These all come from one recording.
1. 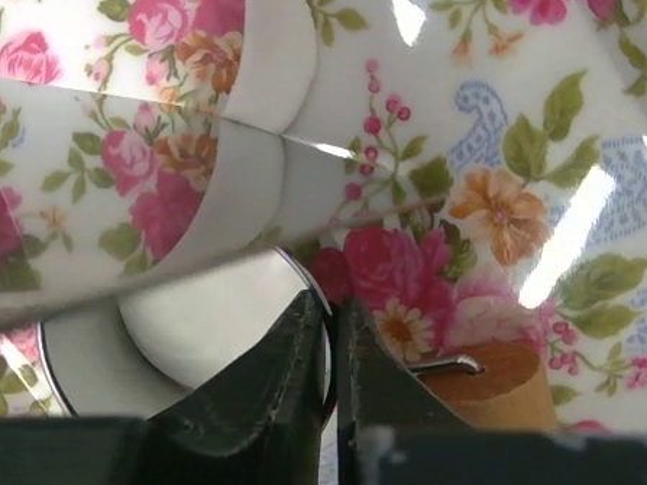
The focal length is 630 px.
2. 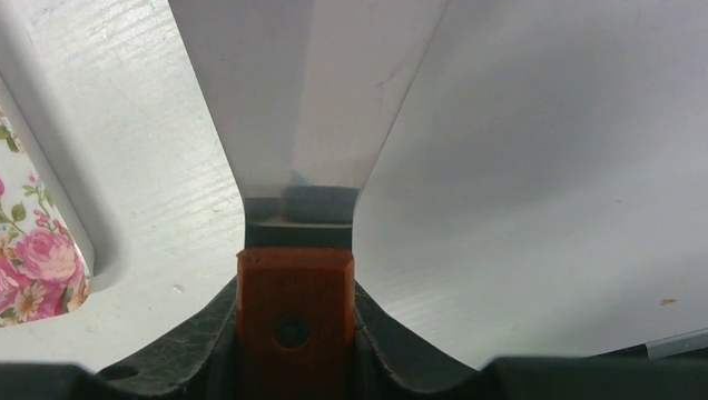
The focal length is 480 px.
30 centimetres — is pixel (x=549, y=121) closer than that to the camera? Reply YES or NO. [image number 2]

YES

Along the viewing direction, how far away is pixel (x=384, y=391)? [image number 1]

Somewhere near 8.7 centimetres.

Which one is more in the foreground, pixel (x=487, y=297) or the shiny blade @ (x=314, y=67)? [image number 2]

Looks like the shiny blade @ (x=314, y=67).

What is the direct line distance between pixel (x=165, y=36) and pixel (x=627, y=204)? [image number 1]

I'd say 12.1 centimetres.

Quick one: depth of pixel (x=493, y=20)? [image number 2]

Pixel (x=493, y=20) sits about 15.3 centimetres away.

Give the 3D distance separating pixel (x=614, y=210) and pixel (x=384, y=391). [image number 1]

Roughly 8.9 centimetres in a straight line.

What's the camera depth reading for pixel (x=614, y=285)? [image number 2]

It's about 19.0 centimetres away.

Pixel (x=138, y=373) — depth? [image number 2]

6.6 centimetres from the camera.

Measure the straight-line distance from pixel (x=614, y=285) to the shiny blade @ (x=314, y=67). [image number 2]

Just about 15.0 centimetres.

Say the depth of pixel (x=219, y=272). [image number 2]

19.4 centimetres, roughly.

